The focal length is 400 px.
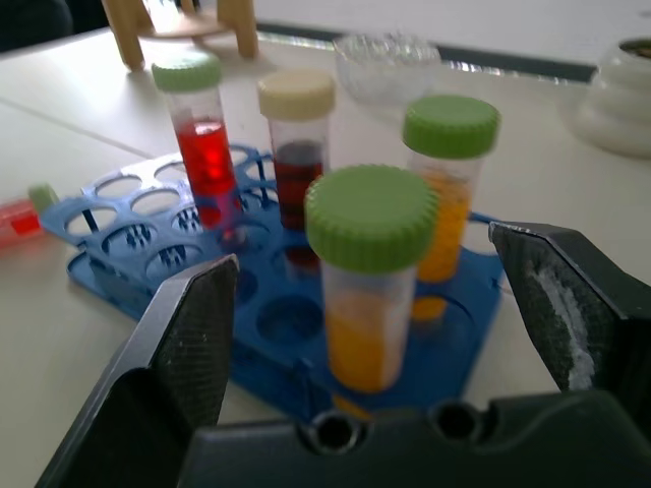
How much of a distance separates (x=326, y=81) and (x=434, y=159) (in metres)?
0.065

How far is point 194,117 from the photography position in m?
0.214

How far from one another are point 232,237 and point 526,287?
161mm

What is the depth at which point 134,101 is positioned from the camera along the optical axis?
51.3cm

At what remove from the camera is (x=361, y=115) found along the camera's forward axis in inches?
16.61

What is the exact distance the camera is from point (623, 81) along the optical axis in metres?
0.349

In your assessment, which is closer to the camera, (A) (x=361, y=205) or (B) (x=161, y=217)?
(A) (x=361, y=205)

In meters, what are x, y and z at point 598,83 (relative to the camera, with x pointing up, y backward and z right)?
(0.150, -0.370, 0.261)

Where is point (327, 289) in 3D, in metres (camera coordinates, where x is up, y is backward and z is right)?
(-0.014, -0.121, 0.002)

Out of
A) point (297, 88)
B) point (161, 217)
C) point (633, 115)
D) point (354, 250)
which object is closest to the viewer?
point (354, 250)

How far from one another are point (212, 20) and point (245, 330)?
24.30 inches

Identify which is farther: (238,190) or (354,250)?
(238,190)

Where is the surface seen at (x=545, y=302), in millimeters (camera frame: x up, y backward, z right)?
(-12, -79, 45)

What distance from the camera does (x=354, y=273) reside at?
106 mm

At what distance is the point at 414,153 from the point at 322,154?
0.058 metres

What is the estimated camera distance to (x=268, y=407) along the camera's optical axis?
0.605ft

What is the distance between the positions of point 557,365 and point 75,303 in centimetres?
26.5

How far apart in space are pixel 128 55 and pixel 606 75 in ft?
2.013

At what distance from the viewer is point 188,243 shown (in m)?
0.214

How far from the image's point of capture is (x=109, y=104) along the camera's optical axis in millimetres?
506

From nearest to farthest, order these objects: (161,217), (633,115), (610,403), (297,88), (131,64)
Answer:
(610,403)
(297,88)
(161,217)
(633,115)
(131,64)

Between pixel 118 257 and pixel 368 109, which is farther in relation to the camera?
pixel 368 109

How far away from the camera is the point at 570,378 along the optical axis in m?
0.071
